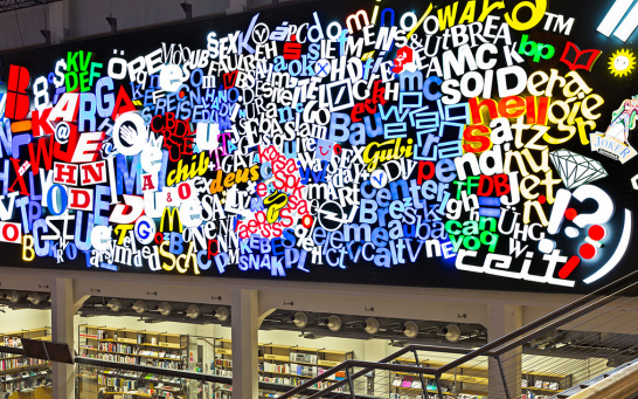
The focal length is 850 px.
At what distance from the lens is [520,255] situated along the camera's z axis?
35.2ft

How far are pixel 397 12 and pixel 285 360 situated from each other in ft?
21.7

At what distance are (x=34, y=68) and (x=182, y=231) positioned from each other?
4.87 m

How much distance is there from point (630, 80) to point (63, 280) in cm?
1062

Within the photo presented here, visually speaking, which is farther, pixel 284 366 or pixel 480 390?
pixel 284 366

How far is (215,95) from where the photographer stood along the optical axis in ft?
44.3

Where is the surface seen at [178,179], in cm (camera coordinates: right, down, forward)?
(-231, -32, 1384)

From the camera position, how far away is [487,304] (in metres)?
11.1

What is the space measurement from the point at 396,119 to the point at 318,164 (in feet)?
4.56

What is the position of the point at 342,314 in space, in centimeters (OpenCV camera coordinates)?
(36, 174, 1277)

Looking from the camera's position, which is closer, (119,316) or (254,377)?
(254,377)

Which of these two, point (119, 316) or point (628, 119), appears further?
point (119, 316)

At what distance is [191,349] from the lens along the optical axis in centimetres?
1640

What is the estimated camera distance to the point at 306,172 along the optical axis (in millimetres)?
12451

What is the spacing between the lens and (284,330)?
14.4 meters

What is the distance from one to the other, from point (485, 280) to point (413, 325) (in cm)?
165

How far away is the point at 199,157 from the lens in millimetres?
13618

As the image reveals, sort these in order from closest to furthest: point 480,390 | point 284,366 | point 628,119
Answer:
1. point 628,119
2. point 480,390
3. point 284,366

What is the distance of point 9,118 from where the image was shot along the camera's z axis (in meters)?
16.5

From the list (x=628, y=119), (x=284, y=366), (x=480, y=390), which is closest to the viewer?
(x=628, y=119)

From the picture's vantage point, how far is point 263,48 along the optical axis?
512 inches

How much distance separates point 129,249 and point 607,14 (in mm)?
8570

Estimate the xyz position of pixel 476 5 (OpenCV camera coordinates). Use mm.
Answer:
(2042, -2519, 11092)
